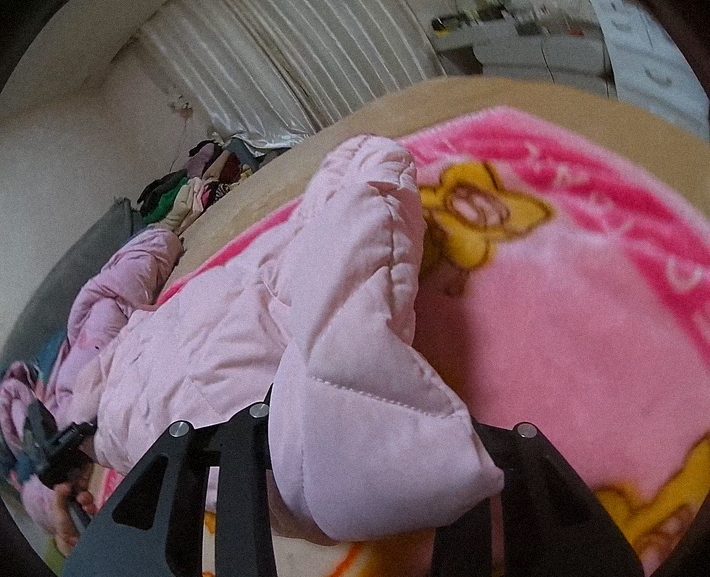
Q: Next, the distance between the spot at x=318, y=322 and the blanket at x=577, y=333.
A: 16.3 centimeters.
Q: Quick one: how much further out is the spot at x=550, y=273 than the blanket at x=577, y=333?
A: 3.6 centimeters.
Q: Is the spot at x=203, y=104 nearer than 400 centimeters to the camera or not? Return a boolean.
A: True
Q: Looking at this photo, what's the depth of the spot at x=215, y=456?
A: 6.3 centimeters.
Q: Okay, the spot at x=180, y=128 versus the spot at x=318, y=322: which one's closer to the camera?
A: The spot at x=318, y=322.
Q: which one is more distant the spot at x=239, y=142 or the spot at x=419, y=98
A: The spot at x=239, y=142.
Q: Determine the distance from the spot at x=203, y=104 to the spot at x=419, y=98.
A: 217.7 centimeters.
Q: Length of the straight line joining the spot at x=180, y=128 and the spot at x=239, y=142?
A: 71.1 centimeters.
